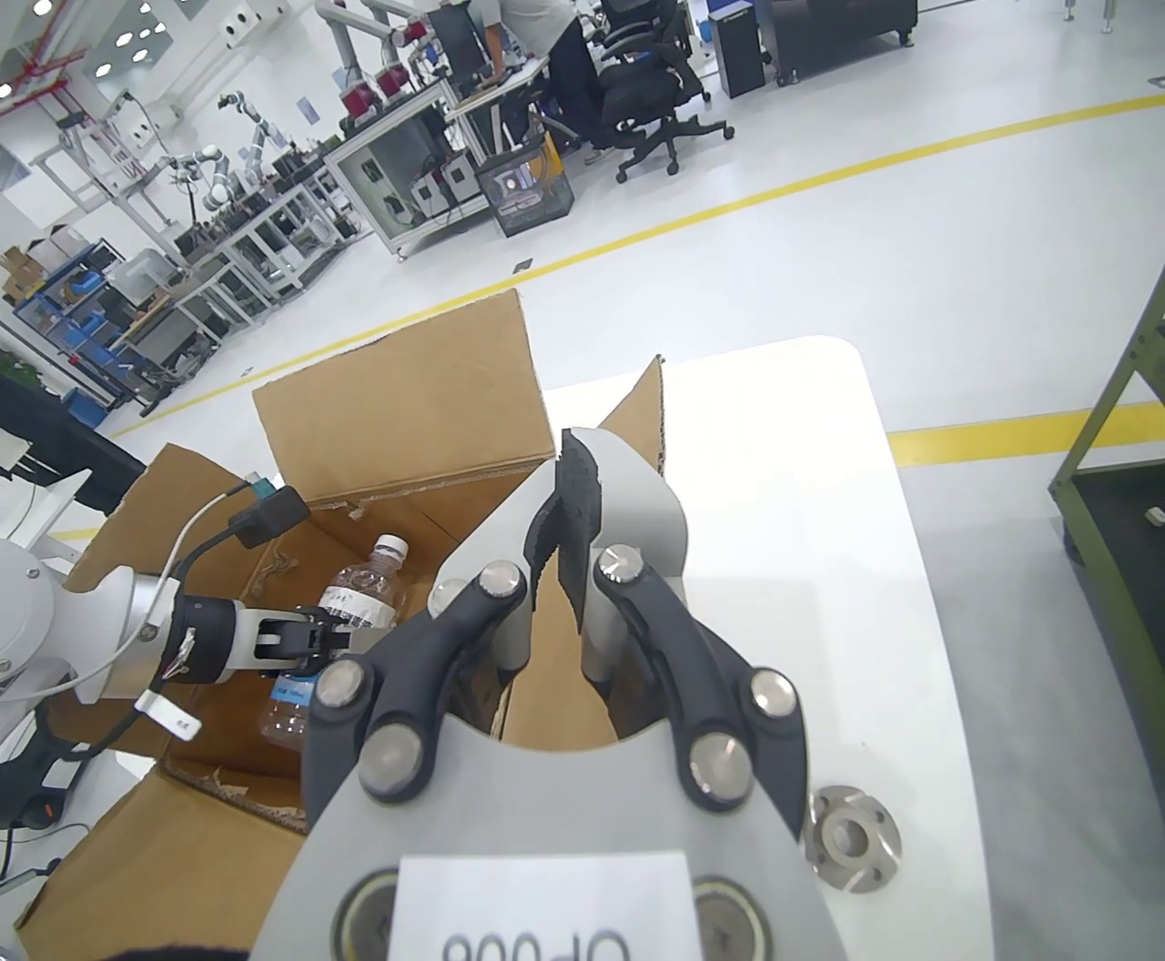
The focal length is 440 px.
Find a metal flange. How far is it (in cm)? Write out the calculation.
Location: (852, 837)
Edge pixels: (840, 889), (865, 794)
Apparent span = sqrt((865 - 840)^2 + (889 - 794)^2) = 98 px
Real span ≈ 5.5 cm
Distance from the camera = focal length * real span / apparent span = 440 * 5.5 / 98 = 24.7 cm
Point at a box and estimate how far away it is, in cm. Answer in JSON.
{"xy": [410, 400], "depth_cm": 34.8}
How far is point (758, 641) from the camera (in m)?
0.33
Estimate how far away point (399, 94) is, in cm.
312.4
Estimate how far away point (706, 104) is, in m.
2.82
